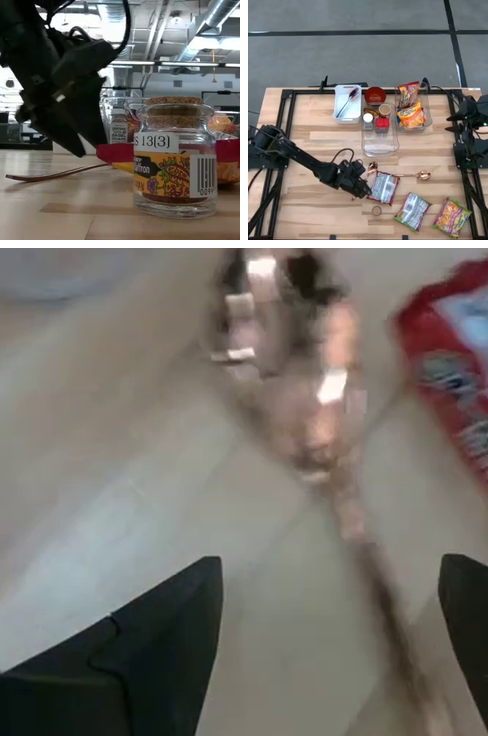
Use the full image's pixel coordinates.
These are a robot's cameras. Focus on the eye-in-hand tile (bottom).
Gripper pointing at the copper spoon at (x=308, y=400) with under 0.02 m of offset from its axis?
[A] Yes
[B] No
B
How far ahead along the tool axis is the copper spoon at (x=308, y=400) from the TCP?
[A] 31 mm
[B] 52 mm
A
